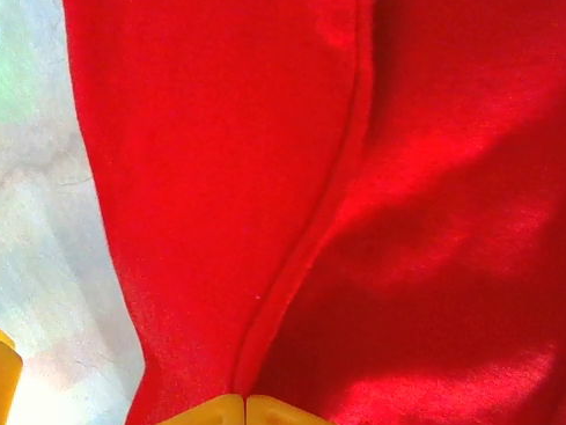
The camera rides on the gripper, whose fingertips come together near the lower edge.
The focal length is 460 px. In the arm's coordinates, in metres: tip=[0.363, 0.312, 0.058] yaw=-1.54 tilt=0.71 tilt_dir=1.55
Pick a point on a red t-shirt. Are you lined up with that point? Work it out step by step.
Red t-shirt: at (220, 143)
Where the gripper would land if lowered vertically: (338, 336)
Error right in the image ≈ -0.039 m
Error up in the image ≈ 0.045 m
Image right, in the arm's axes = (cos(yaw), sin(yaw)) = (cos(-1.54), sin(-1.54)) = (0.031, -1.000)
Image up, in the arm's axes = (-sin(yaw), cos(yaw)) = (1.000, 0.031)
Move = error right × image right + error up × image up = -0.039 × (0.031, -1.000) + 0.045 × (1.000, 0.031) = (0.044, 0.040) m
New position = tip + move = (0.363, 0.312) + (0.044, 0.040) = (0.407, 0.352) m
Distance to move = √(0.044² + 0.040²) = 0.059 m
Lined up (within 0.02 m)? 0.059 ≥ 0.02, so no
